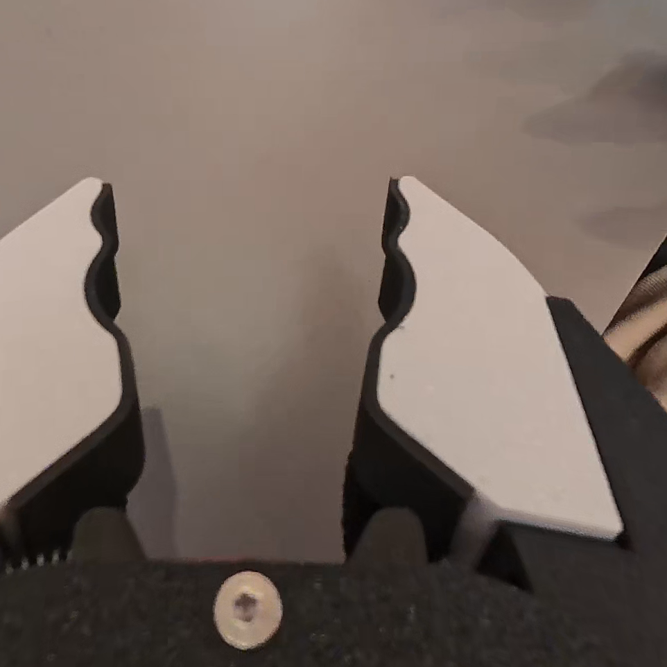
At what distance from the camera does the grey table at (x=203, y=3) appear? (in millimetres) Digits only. 264
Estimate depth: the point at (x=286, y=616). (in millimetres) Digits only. 55
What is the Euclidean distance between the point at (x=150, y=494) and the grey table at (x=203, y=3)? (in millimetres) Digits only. 242
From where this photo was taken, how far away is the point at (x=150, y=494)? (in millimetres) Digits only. 172
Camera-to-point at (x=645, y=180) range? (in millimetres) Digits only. 245
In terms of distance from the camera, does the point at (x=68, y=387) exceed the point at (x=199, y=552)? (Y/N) N
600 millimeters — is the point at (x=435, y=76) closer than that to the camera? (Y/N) Y
